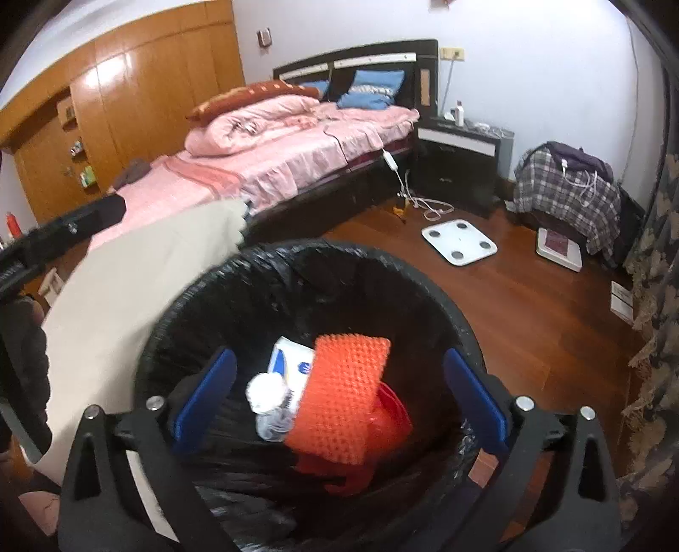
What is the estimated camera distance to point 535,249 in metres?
1.018

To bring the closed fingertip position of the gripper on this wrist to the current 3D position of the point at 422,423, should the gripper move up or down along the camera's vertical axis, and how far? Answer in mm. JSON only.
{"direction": "down", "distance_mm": 107}

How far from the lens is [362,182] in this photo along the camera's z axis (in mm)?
1288

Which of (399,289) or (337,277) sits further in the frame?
(337,277)

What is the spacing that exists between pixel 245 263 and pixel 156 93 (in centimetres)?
346.2

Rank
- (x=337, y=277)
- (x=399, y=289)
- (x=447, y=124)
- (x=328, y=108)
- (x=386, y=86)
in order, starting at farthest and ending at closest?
(x=328, y=108)
(x=386, y=86)
(x=447, y=124)
(x=337, y=277)
(x=399, y=289)

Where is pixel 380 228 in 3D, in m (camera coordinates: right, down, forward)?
(0.201, -0.250, 1.271)

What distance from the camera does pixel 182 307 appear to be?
0.255 m

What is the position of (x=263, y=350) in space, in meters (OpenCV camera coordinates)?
(-0.108, 0.101, 0.344)

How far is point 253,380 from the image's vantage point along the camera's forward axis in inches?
11.68

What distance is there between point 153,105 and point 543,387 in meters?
4.029

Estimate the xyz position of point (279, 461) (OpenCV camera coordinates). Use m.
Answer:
(-0.070, 0.210, 0.238)

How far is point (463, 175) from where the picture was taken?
1.190 metres

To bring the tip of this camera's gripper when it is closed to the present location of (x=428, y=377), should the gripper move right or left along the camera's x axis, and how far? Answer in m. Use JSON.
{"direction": "right", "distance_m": 0.086}

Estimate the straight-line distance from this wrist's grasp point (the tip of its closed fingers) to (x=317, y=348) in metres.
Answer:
0.181

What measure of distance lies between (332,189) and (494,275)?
0.822m

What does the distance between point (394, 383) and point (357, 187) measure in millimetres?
1158

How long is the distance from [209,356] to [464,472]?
0.963 ft

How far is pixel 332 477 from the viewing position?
0.228 m

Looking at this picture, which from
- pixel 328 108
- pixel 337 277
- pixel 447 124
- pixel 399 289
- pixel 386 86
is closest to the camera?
pixel 399 289

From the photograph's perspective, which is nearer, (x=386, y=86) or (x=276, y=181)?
(x=276, y=181)

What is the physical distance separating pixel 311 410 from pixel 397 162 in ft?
4.595

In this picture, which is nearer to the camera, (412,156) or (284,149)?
(284,149)

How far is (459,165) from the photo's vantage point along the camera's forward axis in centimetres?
117.1

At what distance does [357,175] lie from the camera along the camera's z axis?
124.4 cm

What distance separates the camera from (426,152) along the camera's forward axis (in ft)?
4.175

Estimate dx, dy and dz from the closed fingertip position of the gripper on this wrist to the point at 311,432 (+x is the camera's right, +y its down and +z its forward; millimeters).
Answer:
(-30, 118, 97)
